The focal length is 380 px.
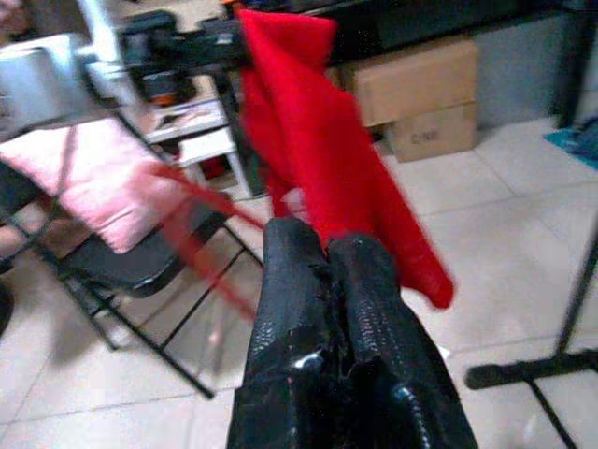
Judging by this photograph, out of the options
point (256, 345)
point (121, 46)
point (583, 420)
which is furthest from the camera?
point (583, 420)

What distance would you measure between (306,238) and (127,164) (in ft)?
3.240

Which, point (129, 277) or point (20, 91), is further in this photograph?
point (129, 277)

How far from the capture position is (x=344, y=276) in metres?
0.072

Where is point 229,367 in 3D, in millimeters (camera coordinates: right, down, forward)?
(-187, 404, 1032)

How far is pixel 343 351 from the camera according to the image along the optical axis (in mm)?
61

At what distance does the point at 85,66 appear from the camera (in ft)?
0.836

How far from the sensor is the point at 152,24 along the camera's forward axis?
239mm

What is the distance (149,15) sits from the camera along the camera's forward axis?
241mm

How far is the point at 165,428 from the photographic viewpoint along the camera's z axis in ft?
3.097

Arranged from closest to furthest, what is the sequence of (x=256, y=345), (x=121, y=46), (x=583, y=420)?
(x=256, y=345)
(x=121, y=46)
(x=583, y=420)

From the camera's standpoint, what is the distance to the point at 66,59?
247 mm

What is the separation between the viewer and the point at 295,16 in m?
0.248

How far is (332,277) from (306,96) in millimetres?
196

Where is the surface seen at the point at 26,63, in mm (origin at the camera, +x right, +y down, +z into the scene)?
(-172, -100, 238)

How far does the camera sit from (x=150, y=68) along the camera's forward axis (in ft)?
0.822

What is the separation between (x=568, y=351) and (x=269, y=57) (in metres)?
0.961

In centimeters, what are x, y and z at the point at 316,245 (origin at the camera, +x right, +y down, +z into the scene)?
(0.4, 0.6, 8.4)

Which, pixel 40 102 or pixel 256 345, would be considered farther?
pixel 40 102

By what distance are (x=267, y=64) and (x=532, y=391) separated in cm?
89.1

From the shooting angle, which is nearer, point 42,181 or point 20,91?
point 20,91

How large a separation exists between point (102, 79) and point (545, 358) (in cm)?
97.8

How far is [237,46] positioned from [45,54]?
0.123 metres
